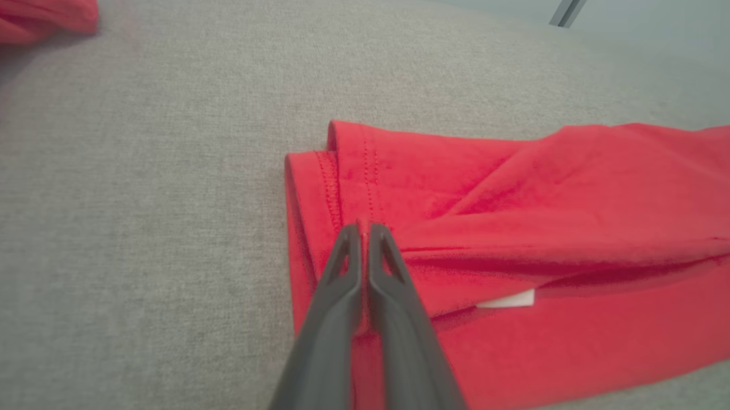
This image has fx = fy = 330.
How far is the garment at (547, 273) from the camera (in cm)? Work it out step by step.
Physical size ≈ 12.3 cm
Endpoints: (542, 138), (552, 402)
Apparent size = √((552 − 542)² + (402 − 138)²) = 264 px
Distance = focal length × physical size / apparent size = 330 × 12.3 / 264 = 15.4 cm
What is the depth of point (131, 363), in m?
0.106
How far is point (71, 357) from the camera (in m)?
0.103
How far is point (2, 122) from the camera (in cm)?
14.7
